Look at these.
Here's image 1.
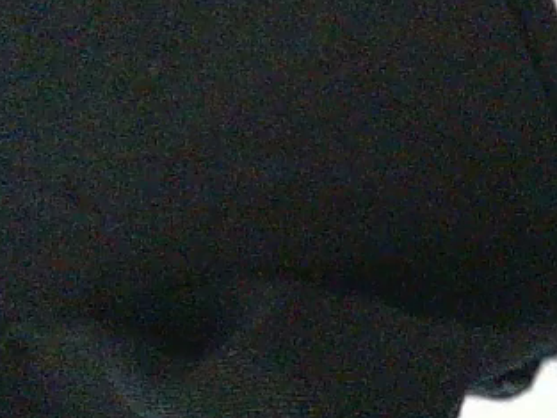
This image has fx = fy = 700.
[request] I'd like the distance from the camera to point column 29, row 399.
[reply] About 0.278 m.
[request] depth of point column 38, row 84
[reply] About 0.255 m.
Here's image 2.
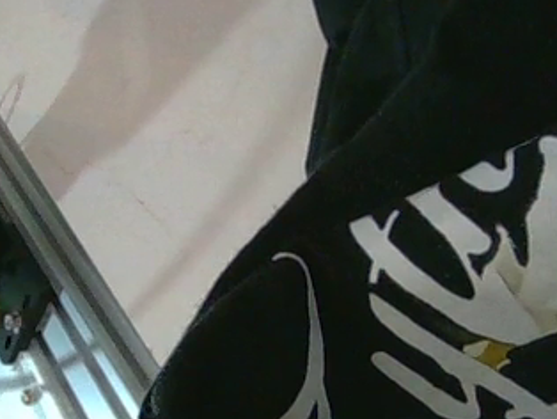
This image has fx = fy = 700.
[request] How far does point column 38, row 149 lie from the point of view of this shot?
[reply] About 0.470 m.
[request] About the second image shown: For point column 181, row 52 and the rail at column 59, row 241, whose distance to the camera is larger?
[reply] The rail at column 59, row 241.
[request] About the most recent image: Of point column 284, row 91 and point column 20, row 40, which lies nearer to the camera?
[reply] Point column 284, row 91.
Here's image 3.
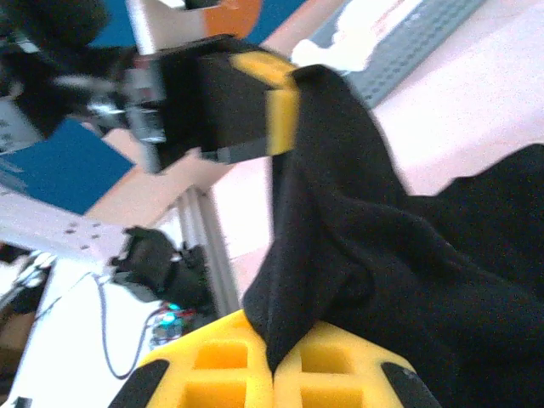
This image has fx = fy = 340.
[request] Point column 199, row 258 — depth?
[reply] About 0.582 m.
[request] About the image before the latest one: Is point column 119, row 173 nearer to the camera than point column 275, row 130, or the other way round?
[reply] Point column 275, row 130.
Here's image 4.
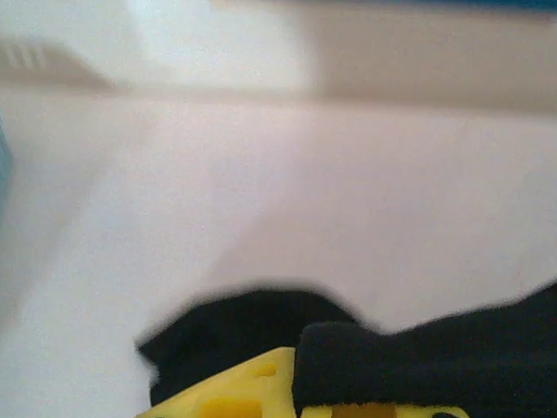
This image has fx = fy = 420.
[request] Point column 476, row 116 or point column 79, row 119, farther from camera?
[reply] Point column 476, row 116.
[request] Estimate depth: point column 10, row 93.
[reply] About 0.498 m.
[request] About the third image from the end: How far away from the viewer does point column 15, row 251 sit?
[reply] About 0.463 m.
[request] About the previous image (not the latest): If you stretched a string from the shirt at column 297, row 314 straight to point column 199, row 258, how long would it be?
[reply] About 0.526 m.
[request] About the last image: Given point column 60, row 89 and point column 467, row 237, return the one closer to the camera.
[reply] Point column 467, row 237.
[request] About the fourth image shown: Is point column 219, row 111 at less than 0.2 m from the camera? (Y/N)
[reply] N.
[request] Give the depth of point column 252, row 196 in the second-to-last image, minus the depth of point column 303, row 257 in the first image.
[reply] 0.398 m.
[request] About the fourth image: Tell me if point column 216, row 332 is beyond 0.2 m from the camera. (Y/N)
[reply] Y.
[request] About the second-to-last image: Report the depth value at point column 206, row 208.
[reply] About 0.687 m.
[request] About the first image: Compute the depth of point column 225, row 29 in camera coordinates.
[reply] About 0.210 m.
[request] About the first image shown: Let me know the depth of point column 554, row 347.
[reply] About 0.169 m.
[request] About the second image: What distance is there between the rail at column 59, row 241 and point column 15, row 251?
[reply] About 0.049 m.
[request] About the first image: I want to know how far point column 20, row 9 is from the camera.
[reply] About 0.255 m.
